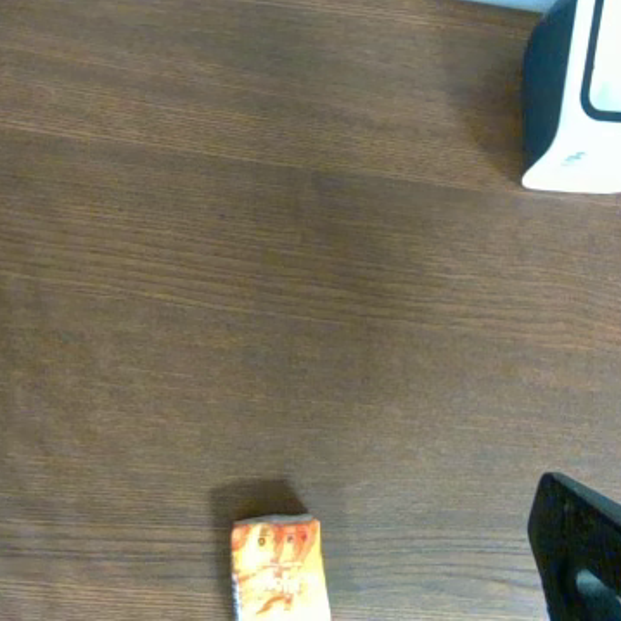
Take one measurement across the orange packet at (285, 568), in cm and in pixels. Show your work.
Real span ≈ 5.3 cm
Edges: (232, 568), (322, 568)
Apparent span = 322 − 232 = 90 px
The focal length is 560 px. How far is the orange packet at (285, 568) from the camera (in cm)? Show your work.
Distance from the camera = focal length × real span ÷ apparent span = 560 × 5.3 ÷ 90 = 33.0 cm
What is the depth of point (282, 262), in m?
0.381
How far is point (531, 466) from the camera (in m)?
0.379
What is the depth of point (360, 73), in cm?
40.6
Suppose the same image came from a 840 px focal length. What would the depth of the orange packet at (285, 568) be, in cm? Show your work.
Distance from the camera = focal length × real span ÷ apparent span = 840 × 5.3 ÷ 90 = 49.5 cm
